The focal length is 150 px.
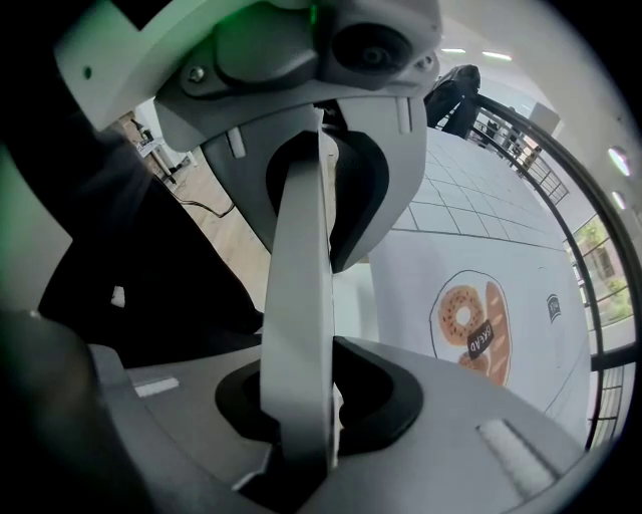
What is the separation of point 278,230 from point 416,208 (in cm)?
19.1

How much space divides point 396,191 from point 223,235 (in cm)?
132.6

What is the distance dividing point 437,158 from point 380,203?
36.2cm

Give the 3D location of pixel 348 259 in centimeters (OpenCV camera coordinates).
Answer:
(1.8, 0.0, 10.2)

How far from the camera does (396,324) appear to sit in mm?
115

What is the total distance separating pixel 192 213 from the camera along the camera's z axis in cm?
123.0

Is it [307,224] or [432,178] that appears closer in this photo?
[307,224]

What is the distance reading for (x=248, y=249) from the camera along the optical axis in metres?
1.026

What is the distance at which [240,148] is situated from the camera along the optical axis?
0.048 metres

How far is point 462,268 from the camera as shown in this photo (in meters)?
0.134

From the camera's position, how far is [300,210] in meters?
0.069

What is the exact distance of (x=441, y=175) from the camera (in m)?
0.220

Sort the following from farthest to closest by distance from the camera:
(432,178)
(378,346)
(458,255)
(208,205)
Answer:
(208,205) > (432,178) > (458,255) > (378,346)

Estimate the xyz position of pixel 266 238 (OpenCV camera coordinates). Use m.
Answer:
(-0.032, -0.012, 0.084)

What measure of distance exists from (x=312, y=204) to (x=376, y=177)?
33 mm

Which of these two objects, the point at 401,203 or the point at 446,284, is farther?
the point at 446,284

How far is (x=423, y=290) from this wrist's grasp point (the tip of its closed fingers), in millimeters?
108

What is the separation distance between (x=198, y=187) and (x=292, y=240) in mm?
2202

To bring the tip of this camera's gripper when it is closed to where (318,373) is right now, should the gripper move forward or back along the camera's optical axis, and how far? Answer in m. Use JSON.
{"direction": "back", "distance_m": 0.067}

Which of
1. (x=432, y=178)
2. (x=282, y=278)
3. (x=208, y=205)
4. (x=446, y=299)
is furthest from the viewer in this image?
(x=208, y=205)

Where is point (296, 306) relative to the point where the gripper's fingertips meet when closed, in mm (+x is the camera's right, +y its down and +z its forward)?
(-2, -37, -57)

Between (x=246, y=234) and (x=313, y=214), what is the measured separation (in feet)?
3.886

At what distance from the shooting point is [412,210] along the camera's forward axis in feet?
0.570

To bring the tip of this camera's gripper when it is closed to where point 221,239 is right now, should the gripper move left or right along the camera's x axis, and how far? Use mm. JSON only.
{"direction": "left", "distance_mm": 792}

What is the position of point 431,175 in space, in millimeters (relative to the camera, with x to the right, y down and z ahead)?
(198, -153, 217)

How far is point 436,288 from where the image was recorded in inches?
4.97

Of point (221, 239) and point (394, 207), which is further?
point (221, 239)
